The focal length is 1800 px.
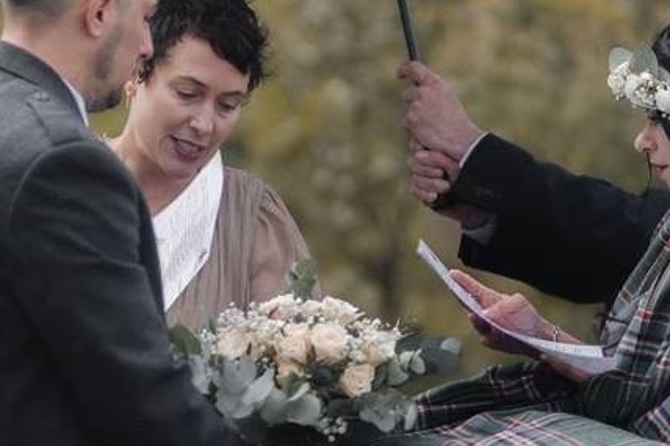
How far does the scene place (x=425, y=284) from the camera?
850 cm

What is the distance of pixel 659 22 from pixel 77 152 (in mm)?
5147

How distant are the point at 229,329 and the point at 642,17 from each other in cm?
486

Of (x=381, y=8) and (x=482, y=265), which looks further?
(x=381, y=8)

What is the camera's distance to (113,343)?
2660 millimetres

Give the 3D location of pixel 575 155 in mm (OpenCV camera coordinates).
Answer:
(1027, -288, 7757)

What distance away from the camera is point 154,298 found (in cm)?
285

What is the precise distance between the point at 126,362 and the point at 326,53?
5565 millimetres

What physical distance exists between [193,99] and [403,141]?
4678mm

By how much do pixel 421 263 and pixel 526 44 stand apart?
1.15 meters

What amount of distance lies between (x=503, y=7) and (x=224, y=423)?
5398mm

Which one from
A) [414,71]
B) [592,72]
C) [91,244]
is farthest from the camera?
[592,72]

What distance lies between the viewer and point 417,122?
3916 millimetres

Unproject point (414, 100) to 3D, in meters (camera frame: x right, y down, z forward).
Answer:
(0.17, -0.27, 3.93)

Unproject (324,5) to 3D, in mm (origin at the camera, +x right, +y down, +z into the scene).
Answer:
(-46, -971, 8034)

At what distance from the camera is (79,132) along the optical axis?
2697 millimetres

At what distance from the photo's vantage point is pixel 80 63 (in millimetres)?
2880

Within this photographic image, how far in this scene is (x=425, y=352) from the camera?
3065mm

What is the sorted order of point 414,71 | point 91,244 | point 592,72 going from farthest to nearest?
point 592,72
point 414,71
point 91,244

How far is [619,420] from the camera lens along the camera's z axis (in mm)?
3205

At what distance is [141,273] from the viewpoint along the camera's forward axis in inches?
107

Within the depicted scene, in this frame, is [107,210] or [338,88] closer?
[107,210]

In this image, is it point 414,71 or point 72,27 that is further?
point 414,71
